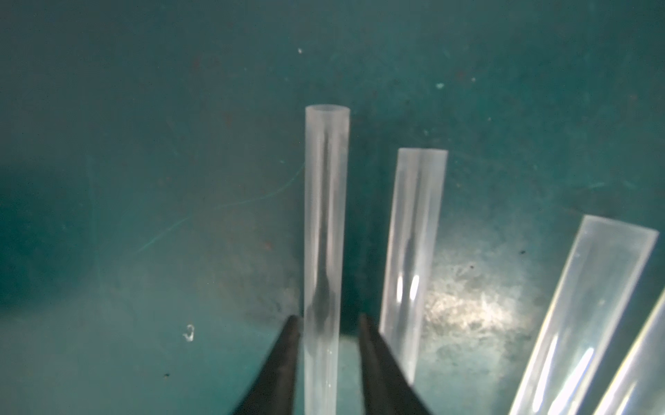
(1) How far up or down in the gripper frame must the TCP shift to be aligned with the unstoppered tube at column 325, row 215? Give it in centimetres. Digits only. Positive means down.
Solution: -4.5
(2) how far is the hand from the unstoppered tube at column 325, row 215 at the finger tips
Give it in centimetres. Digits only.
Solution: 4.7
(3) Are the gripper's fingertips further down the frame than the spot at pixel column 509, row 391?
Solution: no
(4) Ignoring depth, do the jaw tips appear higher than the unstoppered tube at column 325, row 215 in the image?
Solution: no
